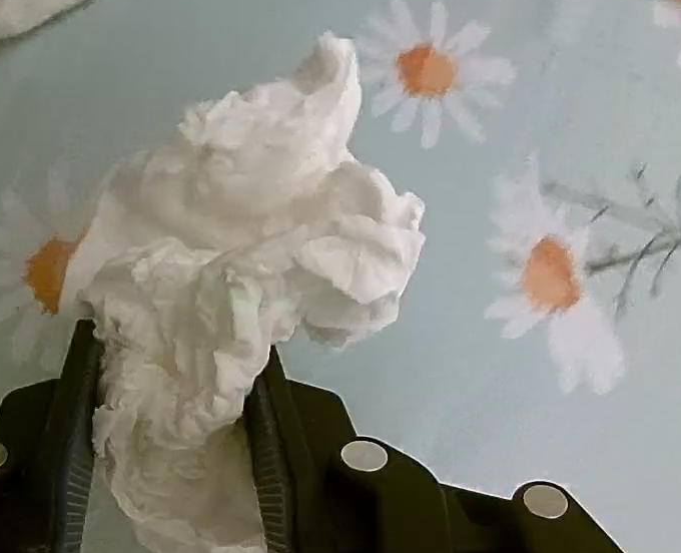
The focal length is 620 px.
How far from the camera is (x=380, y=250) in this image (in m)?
0.113

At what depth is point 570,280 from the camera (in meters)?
0.181

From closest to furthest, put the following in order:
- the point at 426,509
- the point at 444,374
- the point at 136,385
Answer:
1. the point at 426,509
2. the point at 136,385
3. the point at 444,374

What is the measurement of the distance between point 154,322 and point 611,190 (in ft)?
0.502

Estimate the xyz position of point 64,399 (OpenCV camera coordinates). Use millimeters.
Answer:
(-39, 19, 83)

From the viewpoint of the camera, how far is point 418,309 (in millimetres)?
177

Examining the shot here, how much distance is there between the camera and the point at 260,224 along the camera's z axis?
0.353 ft

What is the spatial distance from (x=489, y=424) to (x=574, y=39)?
0.130m

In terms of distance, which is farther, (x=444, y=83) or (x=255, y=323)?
(x=444, y=83)

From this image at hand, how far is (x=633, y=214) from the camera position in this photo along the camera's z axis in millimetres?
186

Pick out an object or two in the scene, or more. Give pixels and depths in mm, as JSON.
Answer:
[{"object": "crumpled white tissue", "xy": [242, 222], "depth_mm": 106}]

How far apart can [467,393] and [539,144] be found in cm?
7.9

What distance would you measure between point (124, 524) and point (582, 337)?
143 millimetres

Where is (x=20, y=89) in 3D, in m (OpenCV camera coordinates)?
(-0.109, -0.064, 0.186)

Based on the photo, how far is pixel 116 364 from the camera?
9.6cm

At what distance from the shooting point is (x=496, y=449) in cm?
17.1

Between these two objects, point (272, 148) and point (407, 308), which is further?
point (407, 308)

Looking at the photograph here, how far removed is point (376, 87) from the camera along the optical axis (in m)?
0.190
